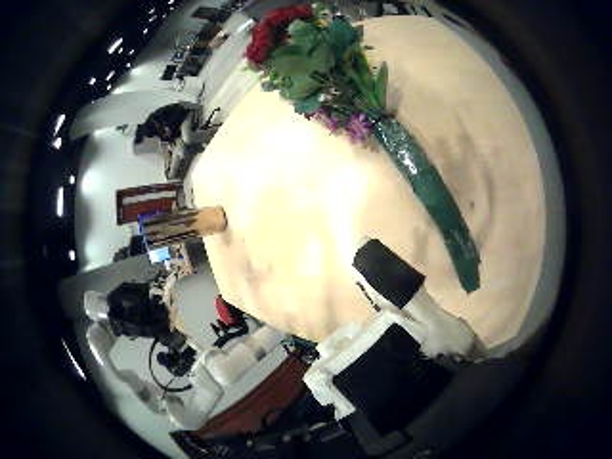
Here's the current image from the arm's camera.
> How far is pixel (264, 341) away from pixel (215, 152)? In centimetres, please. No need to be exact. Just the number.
75
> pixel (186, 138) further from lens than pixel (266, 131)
Yes.
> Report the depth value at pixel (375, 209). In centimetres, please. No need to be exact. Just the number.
20
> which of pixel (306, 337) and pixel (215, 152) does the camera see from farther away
pixel (215, 152)
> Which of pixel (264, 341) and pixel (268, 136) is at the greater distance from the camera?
pixel (264, 341)
